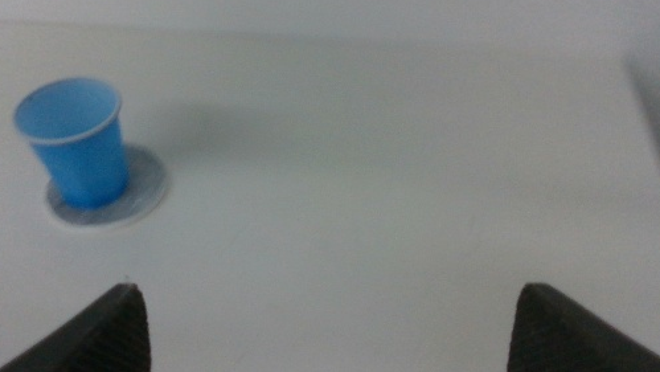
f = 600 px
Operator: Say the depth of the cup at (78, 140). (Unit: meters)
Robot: The depth is 0.374 meters.
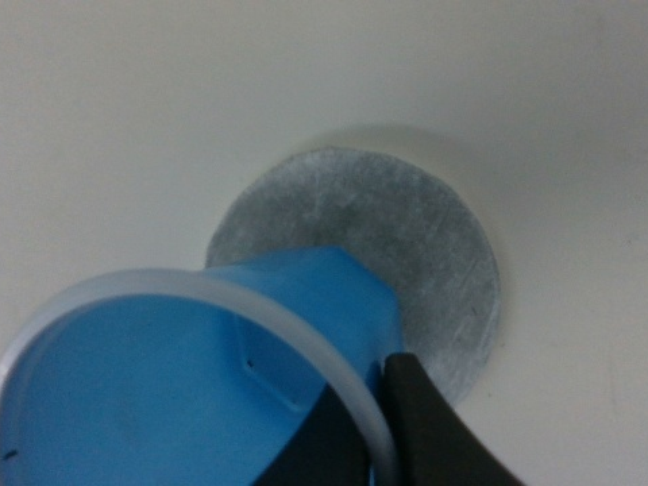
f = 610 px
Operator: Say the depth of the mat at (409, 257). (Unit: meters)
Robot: The depth is 0.175 meters.
